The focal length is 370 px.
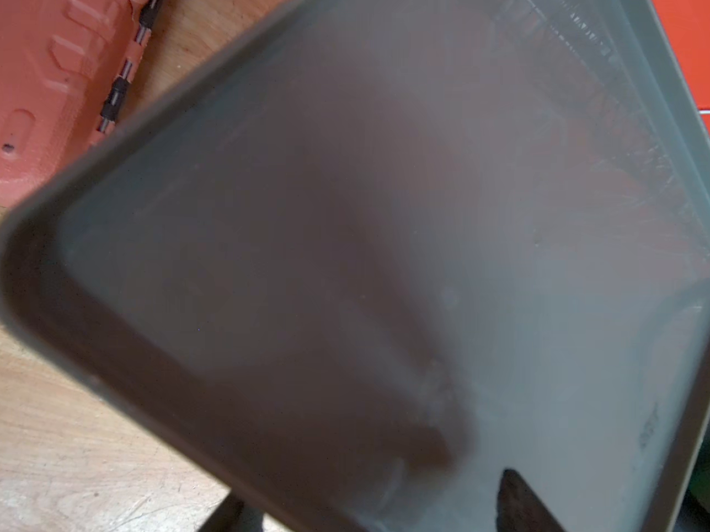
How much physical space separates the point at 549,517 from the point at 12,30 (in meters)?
0.276

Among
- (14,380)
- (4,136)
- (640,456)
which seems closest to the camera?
(640,456)

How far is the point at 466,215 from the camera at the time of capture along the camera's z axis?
10.4 centimetres

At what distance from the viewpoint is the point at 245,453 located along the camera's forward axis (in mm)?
75

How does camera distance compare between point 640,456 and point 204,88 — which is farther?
point 640,456

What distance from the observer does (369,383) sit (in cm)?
8.8

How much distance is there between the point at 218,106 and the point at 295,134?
0.052 ft

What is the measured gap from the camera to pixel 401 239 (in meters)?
0.094

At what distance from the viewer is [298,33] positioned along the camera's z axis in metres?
0.085

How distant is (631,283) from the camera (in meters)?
0.136

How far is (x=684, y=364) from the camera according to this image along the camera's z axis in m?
0.150

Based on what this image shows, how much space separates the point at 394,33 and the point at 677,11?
46.1cm

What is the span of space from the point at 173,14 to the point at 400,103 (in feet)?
0.829

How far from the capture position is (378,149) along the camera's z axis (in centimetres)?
9.3

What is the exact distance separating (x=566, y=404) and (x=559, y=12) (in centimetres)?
12.3

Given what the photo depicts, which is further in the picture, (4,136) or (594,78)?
(4,136)

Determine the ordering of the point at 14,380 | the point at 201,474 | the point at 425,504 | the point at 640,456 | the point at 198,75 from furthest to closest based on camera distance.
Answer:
the point at 201,474 → the point at 14,380 → the point at 640,456 → the point at 425,504 → the point at 198,75

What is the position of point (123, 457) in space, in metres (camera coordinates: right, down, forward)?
(-0.147, 0.116, 0.243)

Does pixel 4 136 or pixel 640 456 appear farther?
pixel 4 136

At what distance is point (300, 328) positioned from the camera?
0.082 metres

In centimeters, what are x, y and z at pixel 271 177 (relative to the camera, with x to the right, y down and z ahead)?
(-1.7, -1.7, 8.1)

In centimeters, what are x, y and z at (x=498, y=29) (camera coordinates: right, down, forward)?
(4.3, -6.6, 11.1)
